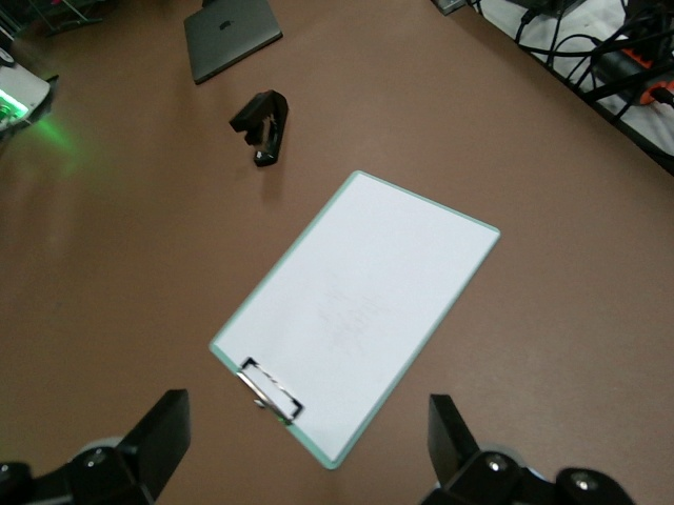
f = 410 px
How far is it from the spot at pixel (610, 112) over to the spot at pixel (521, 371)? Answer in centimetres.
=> 34.4 centimetres
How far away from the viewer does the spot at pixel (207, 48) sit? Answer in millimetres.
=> 896 millimetres
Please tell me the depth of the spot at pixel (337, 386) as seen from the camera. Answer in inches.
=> 16.8 inches
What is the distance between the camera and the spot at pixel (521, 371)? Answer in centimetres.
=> 37.6 centimetres
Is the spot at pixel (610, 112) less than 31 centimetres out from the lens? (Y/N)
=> N
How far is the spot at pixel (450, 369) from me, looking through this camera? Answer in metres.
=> 0.399 metres
